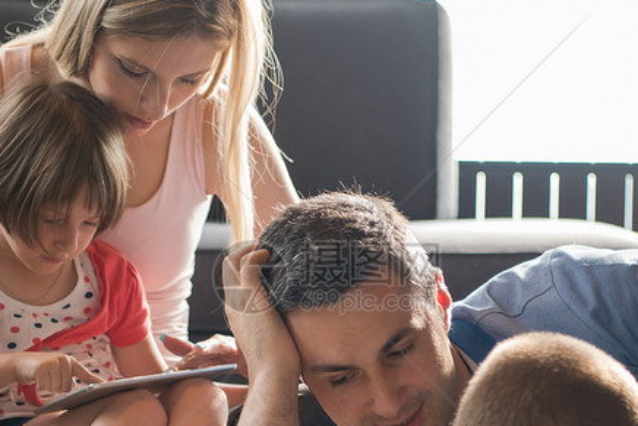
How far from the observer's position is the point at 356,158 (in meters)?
2.19

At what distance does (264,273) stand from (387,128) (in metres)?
1.26

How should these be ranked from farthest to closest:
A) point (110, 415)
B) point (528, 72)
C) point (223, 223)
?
point (528, 72)
point (223, 223)
point (110, 415)

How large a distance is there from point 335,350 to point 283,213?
16 cm

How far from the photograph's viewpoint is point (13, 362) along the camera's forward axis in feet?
3.67

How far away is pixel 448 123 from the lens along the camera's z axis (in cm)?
224

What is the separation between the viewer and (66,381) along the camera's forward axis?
109 cm

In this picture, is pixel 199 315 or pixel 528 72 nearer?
pixel 199 315

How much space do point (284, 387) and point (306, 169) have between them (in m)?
1.29

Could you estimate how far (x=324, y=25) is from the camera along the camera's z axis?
7.34 ft

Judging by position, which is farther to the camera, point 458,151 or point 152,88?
point 458,151

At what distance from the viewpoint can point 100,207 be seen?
120 centimetres

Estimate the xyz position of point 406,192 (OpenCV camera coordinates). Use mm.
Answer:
(177, -41, 2159)

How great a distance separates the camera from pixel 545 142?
3044 millimetres

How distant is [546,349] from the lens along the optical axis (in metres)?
0.73

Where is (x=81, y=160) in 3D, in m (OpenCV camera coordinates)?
(-0.26, -0.06, 1.19)

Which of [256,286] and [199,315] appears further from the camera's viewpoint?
[199,315]

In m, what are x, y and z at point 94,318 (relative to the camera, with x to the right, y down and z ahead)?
(-0.27, 0.13, 1.26)

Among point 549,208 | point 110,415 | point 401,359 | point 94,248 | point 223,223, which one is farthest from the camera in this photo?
point 549,208

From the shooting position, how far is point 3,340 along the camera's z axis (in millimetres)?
1220

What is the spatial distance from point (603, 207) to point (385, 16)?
2.08 ft

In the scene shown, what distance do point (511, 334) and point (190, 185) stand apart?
23.8 inches

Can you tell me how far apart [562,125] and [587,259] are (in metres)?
2.10
